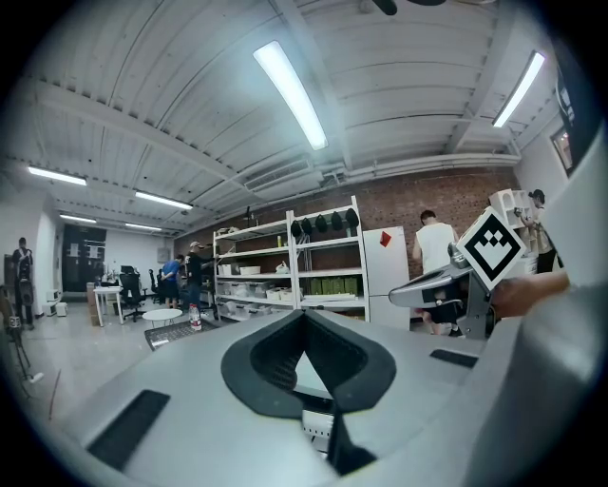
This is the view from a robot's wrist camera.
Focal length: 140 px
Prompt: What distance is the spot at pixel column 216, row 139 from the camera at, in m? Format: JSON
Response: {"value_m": 1.52}

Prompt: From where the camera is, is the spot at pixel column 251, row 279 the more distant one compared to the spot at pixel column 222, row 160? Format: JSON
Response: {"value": true}

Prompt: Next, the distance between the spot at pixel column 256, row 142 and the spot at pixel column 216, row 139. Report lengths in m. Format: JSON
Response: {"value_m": 0.55}

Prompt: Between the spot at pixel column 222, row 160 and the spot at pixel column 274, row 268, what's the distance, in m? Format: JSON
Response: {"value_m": 2.17}

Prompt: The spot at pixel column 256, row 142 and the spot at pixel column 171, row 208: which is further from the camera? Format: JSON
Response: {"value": "spot at pixel column 171, row 208"}

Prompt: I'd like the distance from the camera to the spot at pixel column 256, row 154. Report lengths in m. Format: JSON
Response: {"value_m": 1.98}

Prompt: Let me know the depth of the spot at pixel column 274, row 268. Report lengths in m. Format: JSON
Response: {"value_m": 2.83}

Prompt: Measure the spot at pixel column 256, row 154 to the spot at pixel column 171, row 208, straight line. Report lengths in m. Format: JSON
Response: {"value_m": 3.25}

